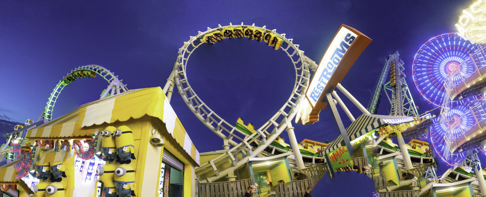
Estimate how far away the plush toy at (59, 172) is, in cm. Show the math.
Endpoints: (58, 161), (58, 181)
Physical size: about 35.4 cm
Apparent size = 181 - 161 = 20 px
Focal length: about 250 px
Depth = focal length * physical size / apparent size = 250 * 35.4 / 20 = 442.5 cm
